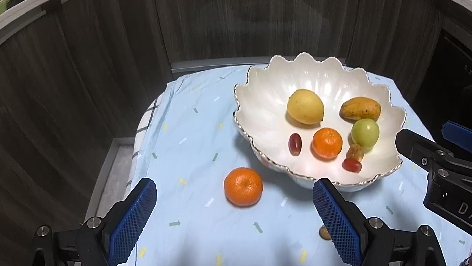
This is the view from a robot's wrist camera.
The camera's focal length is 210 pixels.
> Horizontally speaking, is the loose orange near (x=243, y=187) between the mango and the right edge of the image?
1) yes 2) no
2
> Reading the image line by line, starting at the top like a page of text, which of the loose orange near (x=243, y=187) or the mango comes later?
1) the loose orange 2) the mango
1
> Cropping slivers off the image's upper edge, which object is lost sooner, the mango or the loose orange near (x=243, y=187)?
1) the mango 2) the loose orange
1
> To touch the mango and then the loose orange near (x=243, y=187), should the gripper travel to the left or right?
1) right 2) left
2
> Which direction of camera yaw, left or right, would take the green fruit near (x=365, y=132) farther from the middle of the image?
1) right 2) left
2
